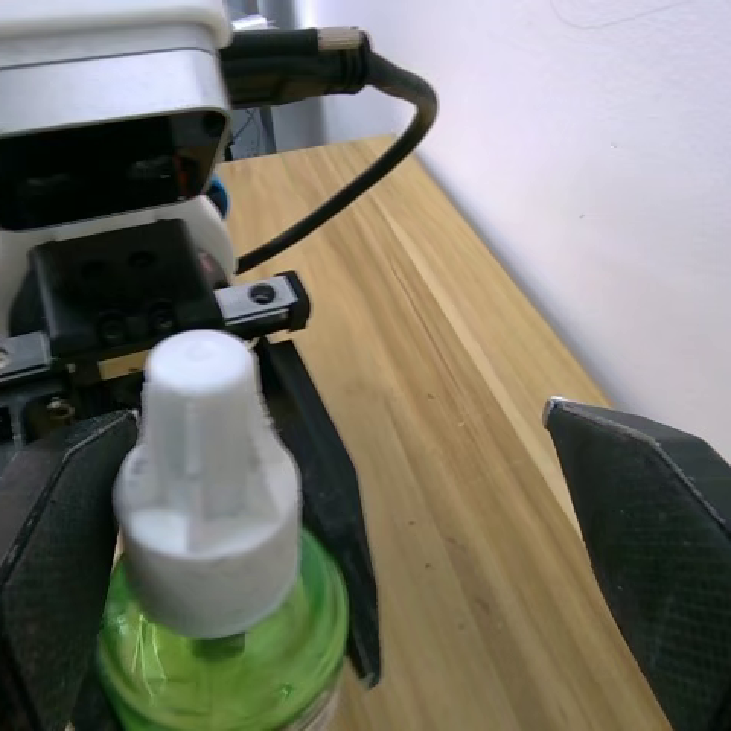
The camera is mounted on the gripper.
How wide is the white cap at (x=207, y=488), for grasping purposes?
Answer: About 2.5 cm
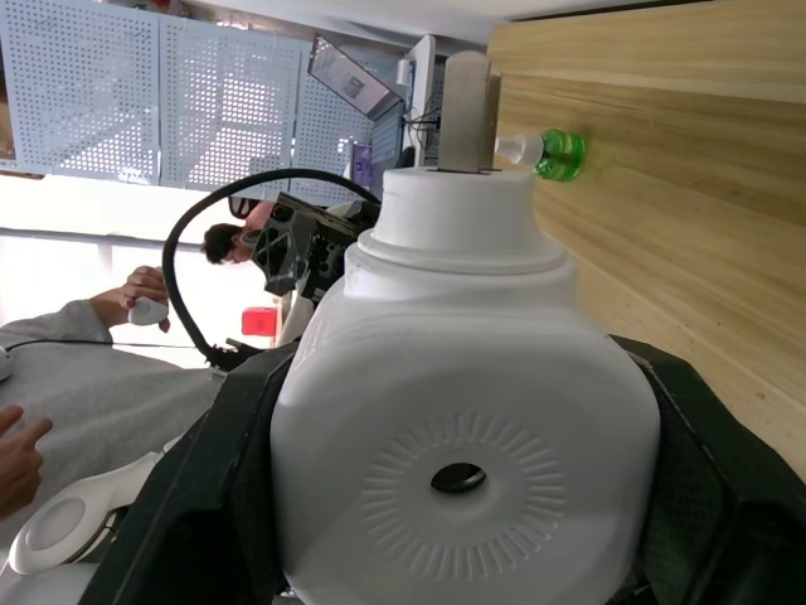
How wide is the bottle at (x=556, y=151), for grasping purposes?
Answer: About 3.6 cm
